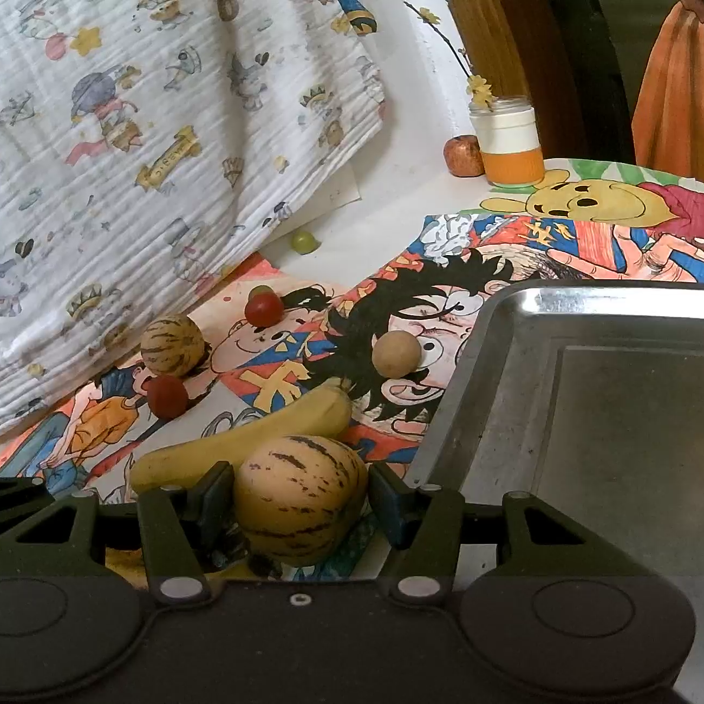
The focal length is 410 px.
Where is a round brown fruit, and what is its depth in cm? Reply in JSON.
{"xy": [397, 354], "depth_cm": 21.8}
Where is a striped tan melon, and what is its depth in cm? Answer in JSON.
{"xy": [300, 501], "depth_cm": 11.5}
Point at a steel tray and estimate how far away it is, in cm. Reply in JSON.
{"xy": [621, 434], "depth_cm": 13.6}
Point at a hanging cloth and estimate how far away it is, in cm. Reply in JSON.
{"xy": [80, 163], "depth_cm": 26.6}
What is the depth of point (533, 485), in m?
0.14
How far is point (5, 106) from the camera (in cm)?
20.8
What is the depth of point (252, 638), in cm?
4.6
